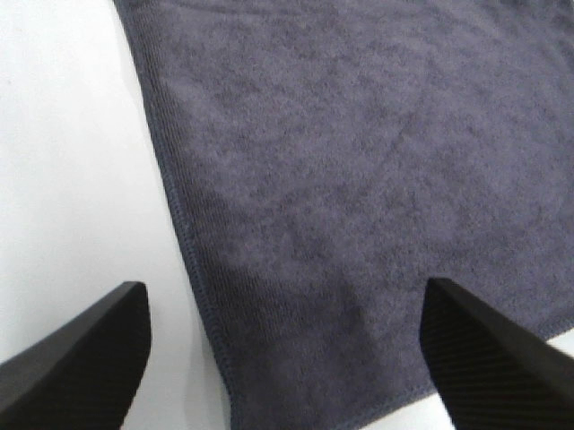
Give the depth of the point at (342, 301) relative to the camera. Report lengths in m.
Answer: 0.187 m.
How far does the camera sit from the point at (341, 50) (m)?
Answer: 0.261 m.
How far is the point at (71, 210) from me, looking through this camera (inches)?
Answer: 6.9 in.
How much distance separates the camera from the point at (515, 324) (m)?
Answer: 0.093 m.
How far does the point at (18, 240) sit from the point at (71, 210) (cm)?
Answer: 2.1 cm.
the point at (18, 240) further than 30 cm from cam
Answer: No.
